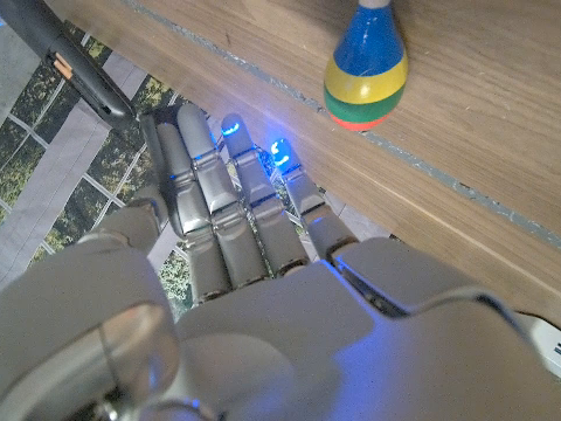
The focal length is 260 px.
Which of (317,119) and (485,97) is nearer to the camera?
(485,97)

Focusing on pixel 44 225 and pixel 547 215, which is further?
pixel 44 225

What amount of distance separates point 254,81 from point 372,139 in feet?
0.567

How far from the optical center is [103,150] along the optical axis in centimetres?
62.7

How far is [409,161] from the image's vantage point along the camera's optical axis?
31.0 centimetres

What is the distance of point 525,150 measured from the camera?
21.7cm

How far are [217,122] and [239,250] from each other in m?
0.551

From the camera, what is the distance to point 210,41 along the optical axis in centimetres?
34.0

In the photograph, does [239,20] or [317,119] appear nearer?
[239,20]

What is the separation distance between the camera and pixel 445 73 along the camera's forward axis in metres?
0.199

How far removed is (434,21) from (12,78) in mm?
1053

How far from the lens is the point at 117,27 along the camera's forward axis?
50.1cm

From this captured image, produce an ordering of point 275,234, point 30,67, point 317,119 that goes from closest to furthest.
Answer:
1. point 275,234
2. point 317,119
3. point 30,67

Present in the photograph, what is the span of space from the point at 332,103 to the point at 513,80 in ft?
0.340

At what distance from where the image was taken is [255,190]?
0.132m

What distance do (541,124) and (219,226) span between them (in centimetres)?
21.6

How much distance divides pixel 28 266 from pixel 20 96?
493 millimetres

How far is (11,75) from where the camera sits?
67.7 cm

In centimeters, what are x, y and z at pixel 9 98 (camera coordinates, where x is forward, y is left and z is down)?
(69.4, 82.1, -31.2)

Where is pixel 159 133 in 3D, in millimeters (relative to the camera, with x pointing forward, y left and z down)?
(128, 63, -36)

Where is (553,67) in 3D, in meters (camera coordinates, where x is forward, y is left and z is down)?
(0.164, -0.144, -0.070)

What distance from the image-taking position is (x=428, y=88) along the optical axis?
0.217 meters

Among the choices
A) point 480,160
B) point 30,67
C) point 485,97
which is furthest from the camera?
point 30,67
